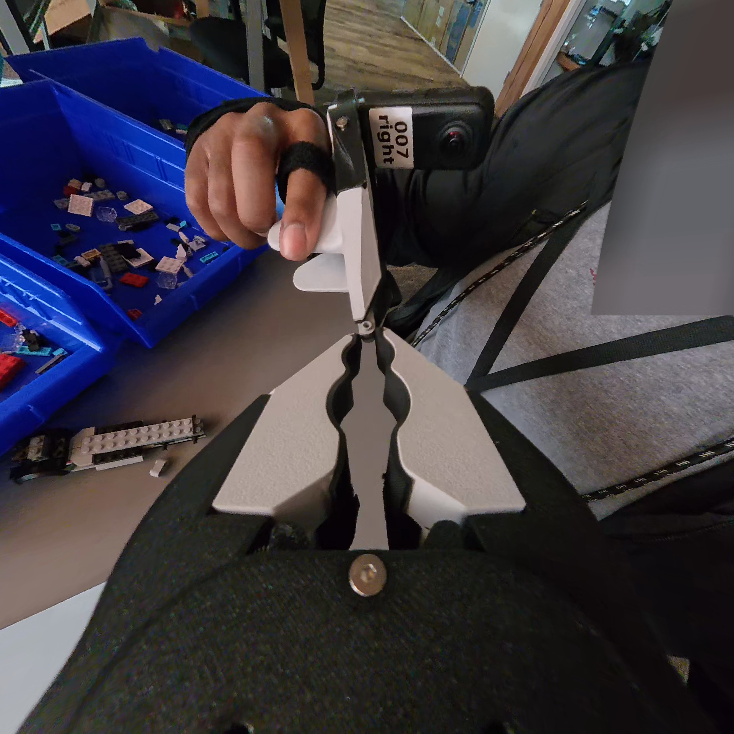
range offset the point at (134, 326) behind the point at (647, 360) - 0.065 meters.
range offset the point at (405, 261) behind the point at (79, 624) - 0.266 meters.
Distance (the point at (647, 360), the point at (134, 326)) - 0.398 meters.
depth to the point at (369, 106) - 0.205 meters.
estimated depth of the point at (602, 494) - 0.211 meters.
